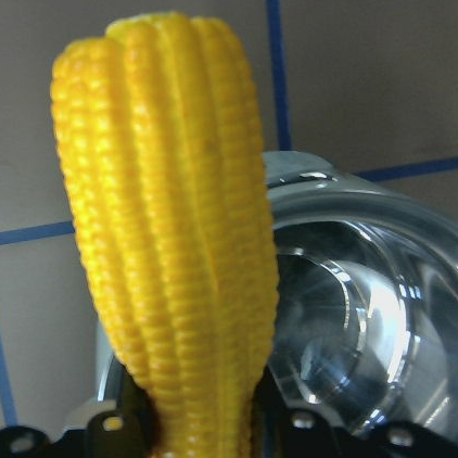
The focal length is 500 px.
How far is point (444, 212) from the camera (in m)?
0.391
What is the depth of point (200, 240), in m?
0.108
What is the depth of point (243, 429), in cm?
12.8
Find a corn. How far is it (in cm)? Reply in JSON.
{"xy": [155, 107], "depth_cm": 10.2}
